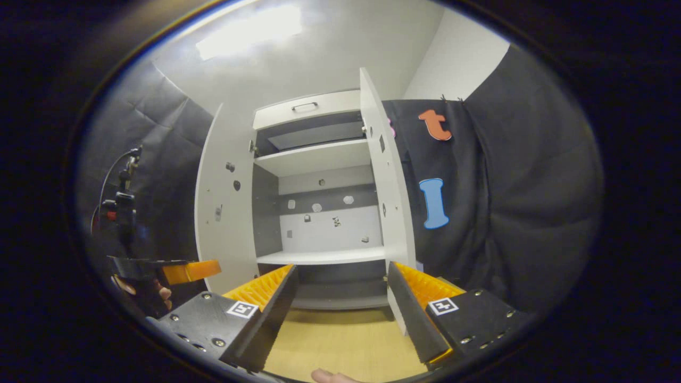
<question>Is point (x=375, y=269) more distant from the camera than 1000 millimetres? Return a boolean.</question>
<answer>false</answer>
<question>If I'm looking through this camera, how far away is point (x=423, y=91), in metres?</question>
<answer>approximately 1.508 metres</answer>
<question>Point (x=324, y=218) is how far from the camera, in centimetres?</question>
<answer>approximately 86.0 centimetres</answer>
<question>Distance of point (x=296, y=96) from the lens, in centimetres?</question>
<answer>approximately 192.5 centimetres</answer>
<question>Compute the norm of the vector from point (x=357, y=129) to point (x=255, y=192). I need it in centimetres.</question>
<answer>approximately 58.2 centimetres</answer>
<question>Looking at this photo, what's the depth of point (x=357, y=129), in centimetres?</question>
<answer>approximately 78.7 centimetres</answer>
